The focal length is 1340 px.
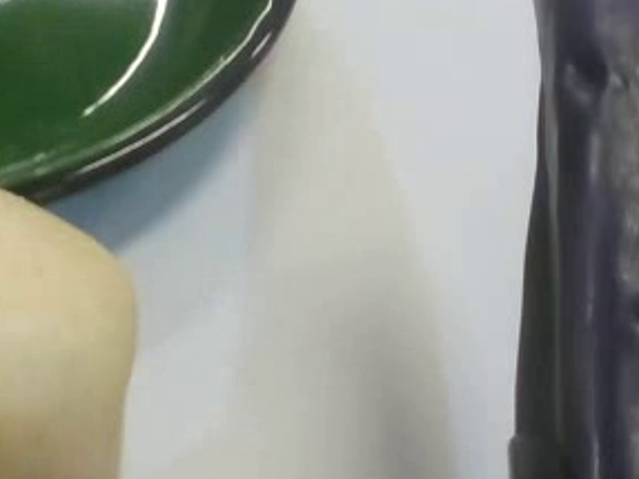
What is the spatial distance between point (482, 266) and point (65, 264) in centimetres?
12.1

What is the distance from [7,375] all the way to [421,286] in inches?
4.90

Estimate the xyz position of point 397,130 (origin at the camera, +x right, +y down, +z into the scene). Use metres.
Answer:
(0.021, -0.030, 0.371)

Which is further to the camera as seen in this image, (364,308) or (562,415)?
(364,308)

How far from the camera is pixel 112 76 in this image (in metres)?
0.369

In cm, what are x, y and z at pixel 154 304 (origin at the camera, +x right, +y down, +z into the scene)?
(-3.9, 1.6, 32.7)

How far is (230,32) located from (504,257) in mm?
93

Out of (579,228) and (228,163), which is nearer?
(579,228)

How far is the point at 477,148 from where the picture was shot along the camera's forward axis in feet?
1.214

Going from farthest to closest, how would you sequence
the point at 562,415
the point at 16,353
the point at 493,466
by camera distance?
the point at 493,466
the point at 16,353
the point at 562,415

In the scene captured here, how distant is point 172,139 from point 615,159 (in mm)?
167

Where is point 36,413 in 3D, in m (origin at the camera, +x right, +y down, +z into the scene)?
(-0.051, 0.032, 0.248)

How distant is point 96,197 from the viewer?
345mm

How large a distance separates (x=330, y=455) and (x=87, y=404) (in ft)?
0.228

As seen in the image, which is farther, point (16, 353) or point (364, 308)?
point (364, 308)

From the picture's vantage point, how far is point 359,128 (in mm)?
370

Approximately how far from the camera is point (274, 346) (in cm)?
32.3

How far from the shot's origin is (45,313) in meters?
0.254

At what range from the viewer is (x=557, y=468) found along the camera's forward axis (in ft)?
0.544

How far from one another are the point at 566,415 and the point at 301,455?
144 millimetres

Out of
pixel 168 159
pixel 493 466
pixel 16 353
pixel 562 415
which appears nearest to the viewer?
pixel 562 415

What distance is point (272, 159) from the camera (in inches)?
14.13

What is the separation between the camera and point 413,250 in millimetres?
346
